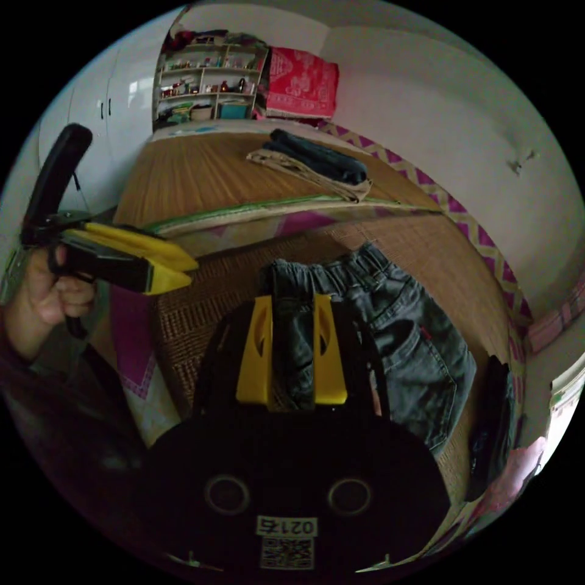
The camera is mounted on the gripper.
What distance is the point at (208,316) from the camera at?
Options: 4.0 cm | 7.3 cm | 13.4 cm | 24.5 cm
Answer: 24.5 cm
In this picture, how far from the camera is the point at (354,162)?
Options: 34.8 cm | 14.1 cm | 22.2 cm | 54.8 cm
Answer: 54.8 cm
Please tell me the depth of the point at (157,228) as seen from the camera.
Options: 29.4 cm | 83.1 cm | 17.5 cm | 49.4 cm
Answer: 29.4 cm
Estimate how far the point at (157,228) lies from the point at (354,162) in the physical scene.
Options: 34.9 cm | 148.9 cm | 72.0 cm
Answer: 72.0 cm
